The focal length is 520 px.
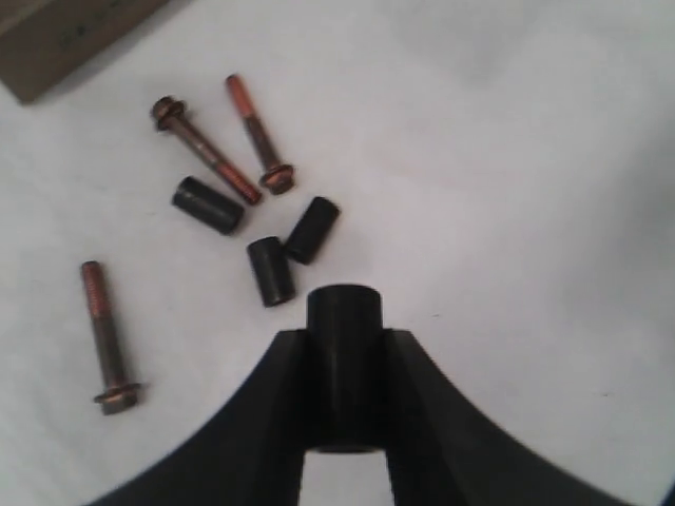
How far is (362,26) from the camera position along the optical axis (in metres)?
0.284

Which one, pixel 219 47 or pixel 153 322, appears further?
pixel 219 47

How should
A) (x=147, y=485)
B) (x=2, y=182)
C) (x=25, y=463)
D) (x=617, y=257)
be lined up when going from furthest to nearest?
(x=617, y=257), (x=2, y=182), (x=25, y=463), (x=147, y=485)

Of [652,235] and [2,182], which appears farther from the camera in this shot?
[652,235]

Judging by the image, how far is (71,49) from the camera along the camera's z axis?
9.66 inches

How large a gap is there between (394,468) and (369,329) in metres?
0.027

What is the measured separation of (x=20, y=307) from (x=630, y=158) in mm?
317

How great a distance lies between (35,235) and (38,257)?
0.011 m

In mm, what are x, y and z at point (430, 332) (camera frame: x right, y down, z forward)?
(46, 51, 259)

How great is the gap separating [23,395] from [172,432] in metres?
0.067

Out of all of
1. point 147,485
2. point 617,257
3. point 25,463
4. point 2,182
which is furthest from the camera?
point 617,257

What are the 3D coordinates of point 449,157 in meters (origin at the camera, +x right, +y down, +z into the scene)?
(0.059, -0.039, 0.276)

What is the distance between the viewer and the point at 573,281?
271mm

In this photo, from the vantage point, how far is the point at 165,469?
67 mm

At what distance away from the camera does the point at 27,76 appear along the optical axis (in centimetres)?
24.2

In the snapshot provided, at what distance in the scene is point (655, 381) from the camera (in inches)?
10.45

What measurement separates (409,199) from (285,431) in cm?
19.7

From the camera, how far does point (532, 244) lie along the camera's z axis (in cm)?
27.2

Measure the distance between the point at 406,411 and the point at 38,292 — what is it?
0.216m

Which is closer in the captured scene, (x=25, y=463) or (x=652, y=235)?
(x=25, y=463)

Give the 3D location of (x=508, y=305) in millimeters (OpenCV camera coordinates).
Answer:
(87, 38, 265)

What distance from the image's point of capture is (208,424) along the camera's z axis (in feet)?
0.260

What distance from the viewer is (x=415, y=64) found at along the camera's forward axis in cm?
28.4
